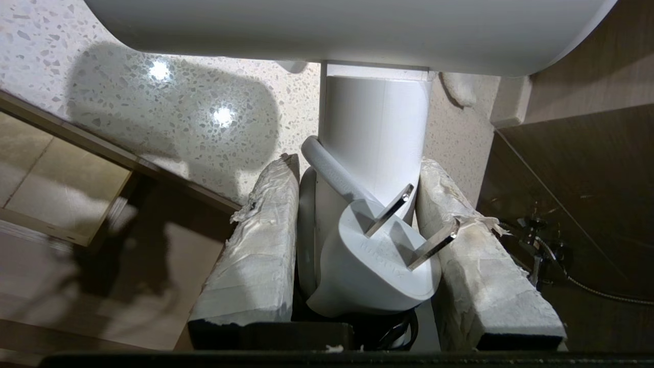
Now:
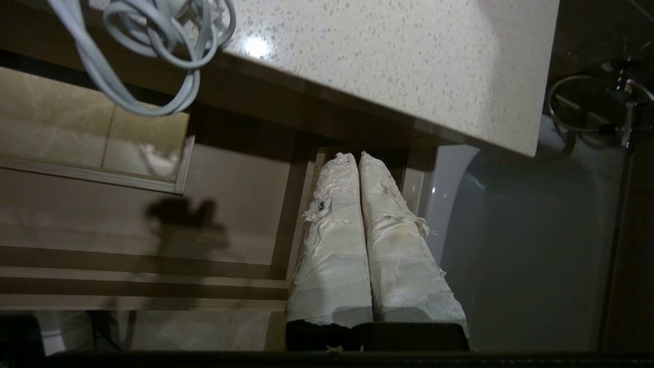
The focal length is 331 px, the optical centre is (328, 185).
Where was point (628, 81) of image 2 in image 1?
[536, 238]
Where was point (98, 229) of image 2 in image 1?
out of view
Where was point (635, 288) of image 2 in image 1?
out of view
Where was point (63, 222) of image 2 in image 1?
out of view
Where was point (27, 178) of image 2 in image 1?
out of view
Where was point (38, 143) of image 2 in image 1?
out of view
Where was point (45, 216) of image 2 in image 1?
out of view
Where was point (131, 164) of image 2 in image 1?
[45, 206]
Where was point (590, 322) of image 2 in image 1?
out of view
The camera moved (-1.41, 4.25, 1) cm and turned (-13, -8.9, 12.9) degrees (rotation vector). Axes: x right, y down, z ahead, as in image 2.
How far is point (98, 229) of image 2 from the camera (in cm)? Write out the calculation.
In image 1: out of view, so can't triangulate
Depth: about 67.1 cm
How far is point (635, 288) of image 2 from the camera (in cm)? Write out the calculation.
In image 1: out of view, so can't triangulate
Depth: about 86.0 cm
